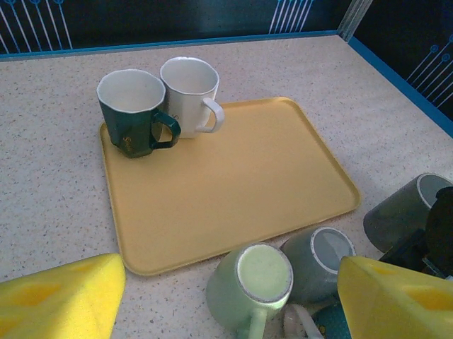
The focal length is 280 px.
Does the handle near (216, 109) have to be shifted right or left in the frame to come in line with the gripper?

right

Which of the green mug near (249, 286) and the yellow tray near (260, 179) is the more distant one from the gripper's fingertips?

the yellow tray

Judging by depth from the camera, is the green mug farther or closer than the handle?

closer

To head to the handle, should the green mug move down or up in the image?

up

